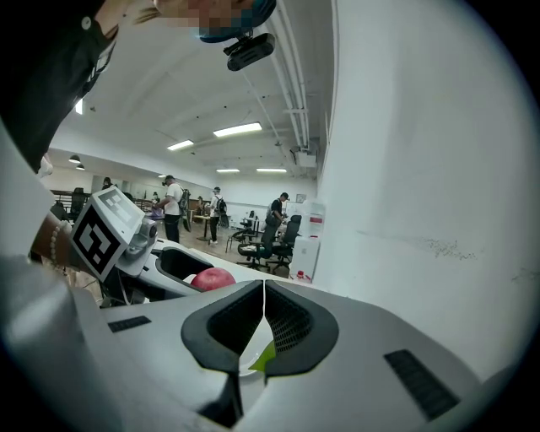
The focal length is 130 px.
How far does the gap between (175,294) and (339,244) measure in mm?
661

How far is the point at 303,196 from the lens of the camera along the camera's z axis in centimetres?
495.0

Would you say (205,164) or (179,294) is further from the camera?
(205,164)

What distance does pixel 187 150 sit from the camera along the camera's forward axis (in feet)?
14.149

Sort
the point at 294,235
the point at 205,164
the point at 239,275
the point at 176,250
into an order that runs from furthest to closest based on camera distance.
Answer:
the point at 205,164
the point at 294,235
the point at 239,275
the point at 176,250

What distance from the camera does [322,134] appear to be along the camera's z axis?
249.2 cm

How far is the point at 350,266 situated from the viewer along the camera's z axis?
0.370 meters

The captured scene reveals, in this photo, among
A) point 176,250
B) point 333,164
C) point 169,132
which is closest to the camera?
point 176,250

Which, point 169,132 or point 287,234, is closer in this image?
point 287,234

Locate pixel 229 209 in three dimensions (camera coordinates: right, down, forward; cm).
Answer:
(-161.0, -28.2, 499.1)

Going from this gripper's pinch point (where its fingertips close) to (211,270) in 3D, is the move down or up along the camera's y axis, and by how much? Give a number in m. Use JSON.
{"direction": "down", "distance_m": 0.031}

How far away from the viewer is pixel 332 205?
1.034 metres

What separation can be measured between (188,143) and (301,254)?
3.927 meters

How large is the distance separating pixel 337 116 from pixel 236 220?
182.77 inches

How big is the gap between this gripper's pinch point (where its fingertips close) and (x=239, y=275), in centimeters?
59.2

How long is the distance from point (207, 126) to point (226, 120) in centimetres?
75.8

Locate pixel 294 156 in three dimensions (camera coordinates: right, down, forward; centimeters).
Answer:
(71.4, -172.8, 342.3)

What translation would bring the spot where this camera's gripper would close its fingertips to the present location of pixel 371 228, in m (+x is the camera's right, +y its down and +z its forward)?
(0.270, -0.023, 0.169)

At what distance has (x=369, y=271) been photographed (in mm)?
242

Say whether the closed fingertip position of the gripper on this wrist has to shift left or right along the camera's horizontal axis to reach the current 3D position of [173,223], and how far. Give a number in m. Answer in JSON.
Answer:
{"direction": "left", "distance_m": 1.765}

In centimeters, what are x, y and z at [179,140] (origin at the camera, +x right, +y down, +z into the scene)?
(-340.6, -289.5, 382.5)

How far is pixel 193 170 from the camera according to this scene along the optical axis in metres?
4.685

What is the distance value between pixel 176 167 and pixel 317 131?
5.297 metres

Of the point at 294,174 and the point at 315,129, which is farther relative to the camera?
the point at 294,174

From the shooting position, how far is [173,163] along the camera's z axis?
170.02 inches

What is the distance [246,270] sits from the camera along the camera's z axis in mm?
689

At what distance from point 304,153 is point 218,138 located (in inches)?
109.39
